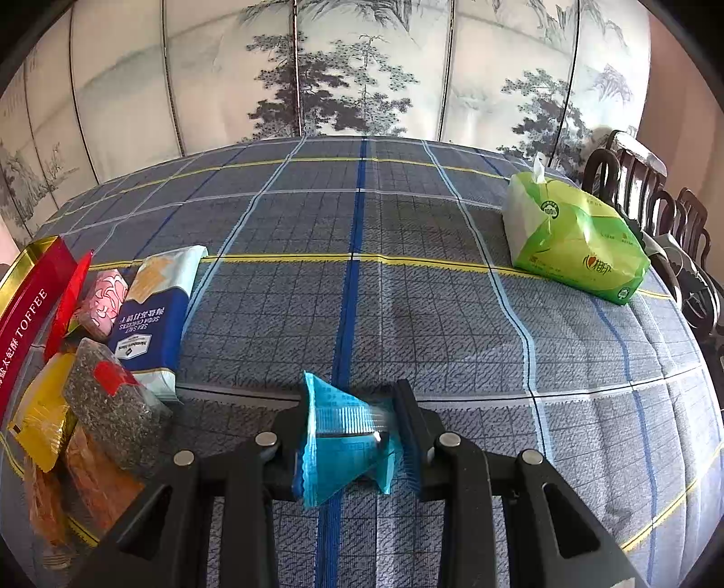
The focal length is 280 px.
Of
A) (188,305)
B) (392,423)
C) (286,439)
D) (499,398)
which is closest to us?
(286,439)

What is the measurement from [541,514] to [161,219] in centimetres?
36.7

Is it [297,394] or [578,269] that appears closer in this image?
[297,394]

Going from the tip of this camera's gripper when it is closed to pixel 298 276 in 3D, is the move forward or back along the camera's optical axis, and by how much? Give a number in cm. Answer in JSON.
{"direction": "forward", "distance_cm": 5.1}

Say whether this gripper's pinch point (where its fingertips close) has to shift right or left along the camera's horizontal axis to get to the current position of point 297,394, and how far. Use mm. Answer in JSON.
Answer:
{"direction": "left", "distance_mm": 30}

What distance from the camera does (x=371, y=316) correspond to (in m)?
0.158

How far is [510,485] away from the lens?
0.203 feet

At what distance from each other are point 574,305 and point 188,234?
33.8 centimetres

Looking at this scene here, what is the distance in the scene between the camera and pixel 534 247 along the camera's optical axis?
0.171m

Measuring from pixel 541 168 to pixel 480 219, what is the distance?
0.085 m

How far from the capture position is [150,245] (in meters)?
0.211

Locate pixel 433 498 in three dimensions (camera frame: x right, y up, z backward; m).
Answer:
(0.022, -0.053, -0.065)

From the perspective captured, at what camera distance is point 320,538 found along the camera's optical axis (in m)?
0.084

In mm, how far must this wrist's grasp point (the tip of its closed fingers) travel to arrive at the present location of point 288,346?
44

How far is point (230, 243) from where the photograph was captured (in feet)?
0.677

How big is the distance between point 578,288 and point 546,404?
0.127 metres

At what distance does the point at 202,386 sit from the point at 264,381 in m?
0.035

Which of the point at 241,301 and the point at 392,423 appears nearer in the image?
the point at 392,423

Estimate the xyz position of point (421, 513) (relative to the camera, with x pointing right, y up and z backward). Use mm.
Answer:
(27, -82, -90)

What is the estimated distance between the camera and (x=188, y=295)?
0.520ft

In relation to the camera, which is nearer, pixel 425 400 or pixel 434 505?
pixel 434 505

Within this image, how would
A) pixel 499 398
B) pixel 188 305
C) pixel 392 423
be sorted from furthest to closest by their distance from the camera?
pixel 188 305 → pixel 499 398 → pixel 392 423

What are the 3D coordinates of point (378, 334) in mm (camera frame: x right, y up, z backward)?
(12, -12, -150)

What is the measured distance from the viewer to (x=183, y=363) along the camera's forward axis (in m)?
0.135

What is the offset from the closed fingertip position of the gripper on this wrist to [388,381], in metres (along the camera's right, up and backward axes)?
(0.014, 0.003, -0.002)

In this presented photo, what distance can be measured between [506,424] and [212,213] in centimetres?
29.8

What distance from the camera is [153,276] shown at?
0.159 m
